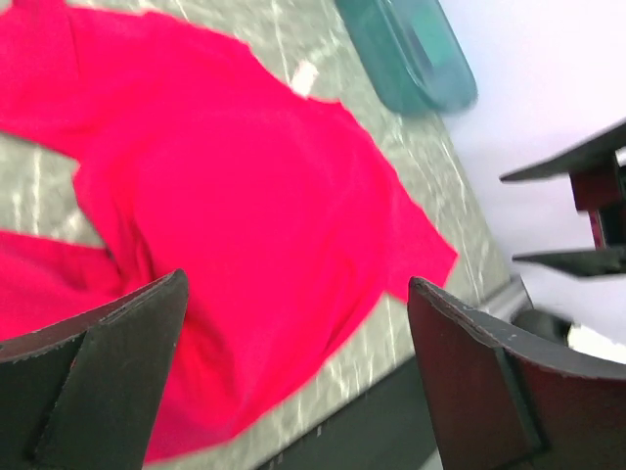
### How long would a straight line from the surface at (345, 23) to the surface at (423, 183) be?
31.7 centimeters

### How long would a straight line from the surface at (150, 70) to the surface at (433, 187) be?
49.5 centimeters

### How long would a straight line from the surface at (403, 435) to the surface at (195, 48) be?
52.8 centimeters

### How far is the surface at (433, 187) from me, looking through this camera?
69.3 centimeters

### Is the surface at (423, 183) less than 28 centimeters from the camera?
No

